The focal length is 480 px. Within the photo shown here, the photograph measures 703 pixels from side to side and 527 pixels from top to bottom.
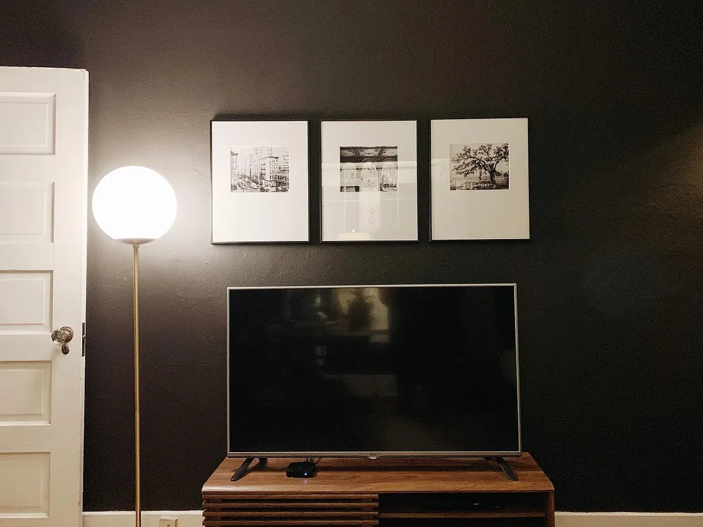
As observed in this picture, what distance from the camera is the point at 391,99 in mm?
2205

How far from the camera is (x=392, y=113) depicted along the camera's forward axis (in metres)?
2.20

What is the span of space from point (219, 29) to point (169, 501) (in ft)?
7.17

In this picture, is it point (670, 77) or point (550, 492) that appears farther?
point (670, 77)

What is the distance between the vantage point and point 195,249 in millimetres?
2209

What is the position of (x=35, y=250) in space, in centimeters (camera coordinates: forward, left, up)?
(210, 139, 6)

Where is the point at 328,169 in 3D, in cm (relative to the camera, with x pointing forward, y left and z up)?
(218, 10, 43)

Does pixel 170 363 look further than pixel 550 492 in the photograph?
Yes

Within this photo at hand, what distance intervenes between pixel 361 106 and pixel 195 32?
850mm

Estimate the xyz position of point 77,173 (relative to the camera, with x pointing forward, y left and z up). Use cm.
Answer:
(213, 122, 40)

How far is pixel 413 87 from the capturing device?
2203 mm

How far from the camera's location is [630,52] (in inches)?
85.7

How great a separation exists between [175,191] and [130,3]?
899 mm

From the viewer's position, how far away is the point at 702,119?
217 cm

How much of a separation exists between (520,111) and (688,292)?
44.1 inches

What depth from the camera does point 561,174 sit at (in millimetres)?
2179

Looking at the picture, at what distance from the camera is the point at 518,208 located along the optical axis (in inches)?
84.9

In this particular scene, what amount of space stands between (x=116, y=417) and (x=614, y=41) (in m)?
2.86

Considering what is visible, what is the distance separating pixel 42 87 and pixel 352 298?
1.68 metres

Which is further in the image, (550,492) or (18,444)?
(18,444)

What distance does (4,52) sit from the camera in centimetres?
220
